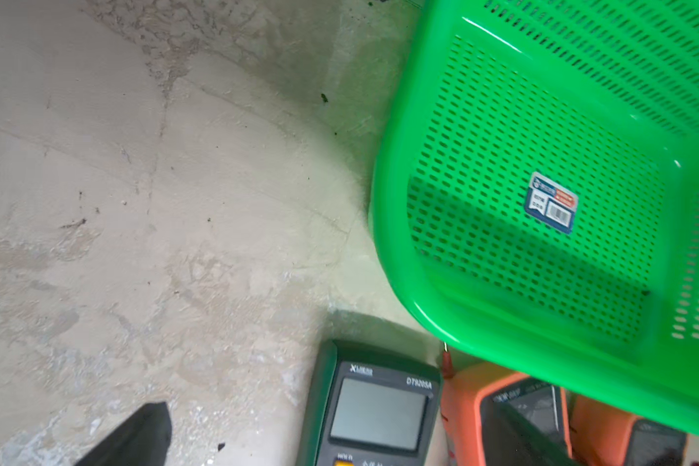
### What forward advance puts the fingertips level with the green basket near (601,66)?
23.8 centimeters.

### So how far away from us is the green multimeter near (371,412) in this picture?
20.8 centimeters.

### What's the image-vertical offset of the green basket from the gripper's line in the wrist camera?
7.9 centimeters up.

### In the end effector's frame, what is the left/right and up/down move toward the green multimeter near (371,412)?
2.7 centimeters to the right, then 10.1 centimeters down.

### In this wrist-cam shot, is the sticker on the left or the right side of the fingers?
Right.

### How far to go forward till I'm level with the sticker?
20.0 centimeters.

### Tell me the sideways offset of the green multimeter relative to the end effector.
2.7 centimeters to the right.

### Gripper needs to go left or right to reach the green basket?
Right.

